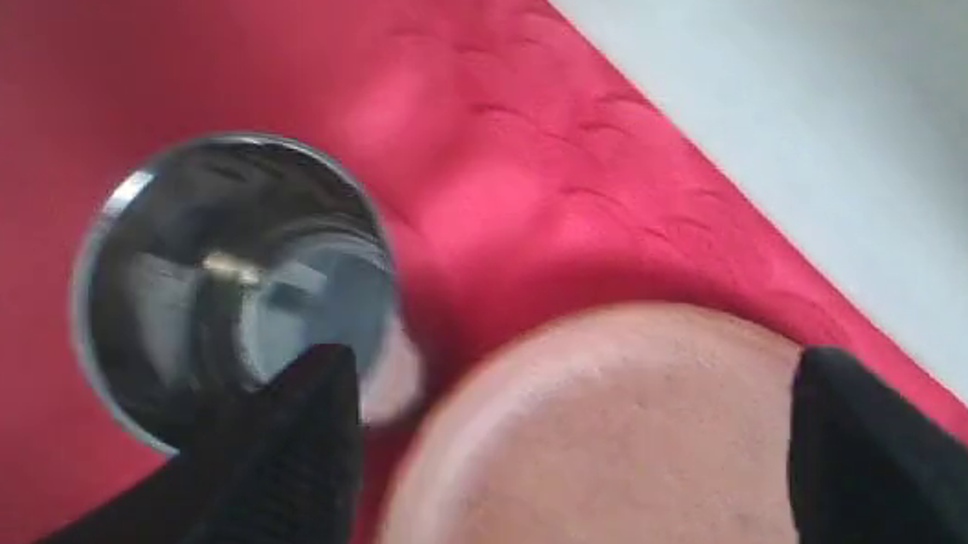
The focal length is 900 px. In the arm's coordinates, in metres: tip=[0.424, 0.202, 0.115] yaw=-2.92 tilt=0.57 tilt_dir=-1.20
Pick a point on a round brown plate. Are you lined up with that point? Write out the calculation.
Round brown plate: pixel (596, 491)
Going straight down, the gripper lands at: (611, 383)
Error right in the image: about -0.004 m
Error up in the image: about -0.028 m
Image right, in the arm's axes = (cos(yaw), sin(yaw)) = (cos(-2.92), sin(-2.92)) = (-0.976, -0.220)
Image up, in the arm's axes = (-sin(yaw), cos(yaw)) = (0.220, -0.976)
Move = error right * image right + error up * image up = -0.004 * (-0.976, -0.220) + (-0.028) * (0.220, -0.976) = (-0.002, 0.028) m
Goal = tip + move = (0.424, 0.202) + (-0.002, 0.028) = (0.422, 0.230) m
Length of the move = sqrt((-0.002)^2 + 0.028^2) = 0.028 m
Lined up (within 0.02 m)? 0.028 >= 0.02, so no
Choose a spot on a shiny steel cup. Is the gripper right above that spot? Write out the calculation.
Shiny steel cup: pixel (236, 256)
Going straight down, the gripper lands at: (611, 383)
Error right in the image: about -0.096 m
Error up in the image: about 0.031 m
Image right, in the arm's axes = (cos(yaw), sin(yaw)) = (cos(-2.92), sin(-2.92)) = (-0.976, -0.220)
Image up, in the arm's axes = (-sin(yaw), cos(yaw)) = (0.220, -0.976)
Move = error right * image right + error up * image up = -0.096 * (-0.976, -0.220) + 0.031 * (0.220, -0.976) = (0.101, -0.009) m
Goal = tip + move = (0.424, 0.202) + (0.101, -0.009) = (0.525, 0.193) m
Length of the move = sqrt(0.101^2 + (-0.009)^2) = 0.101 m
Lined up (within 0.02 m)? 0.101 >= 0.02, so no
